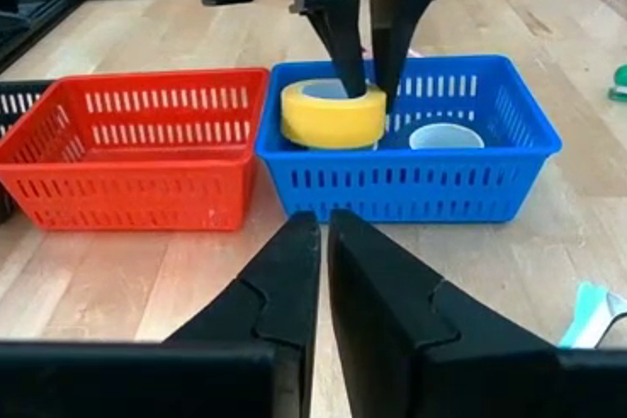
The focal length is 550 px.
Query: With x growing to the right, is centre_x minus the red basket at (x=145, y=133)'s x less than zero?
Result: no
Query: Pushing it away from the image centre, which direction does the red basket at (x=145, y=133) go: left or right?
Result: left
